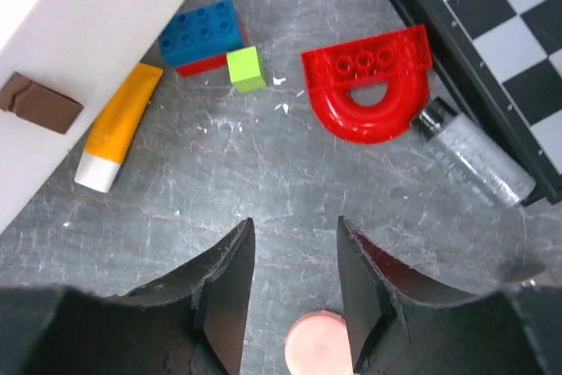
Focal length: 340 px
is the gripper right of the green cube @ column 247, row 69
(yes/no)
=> yes
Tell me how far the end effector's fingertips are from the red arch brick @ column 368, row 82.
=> 16.0 cm
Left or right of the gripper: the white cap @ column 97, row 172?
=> left
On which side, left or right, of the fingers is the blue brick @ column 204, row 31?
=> left
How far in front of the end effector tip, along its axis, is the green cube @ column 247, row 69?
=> 16.0 cm
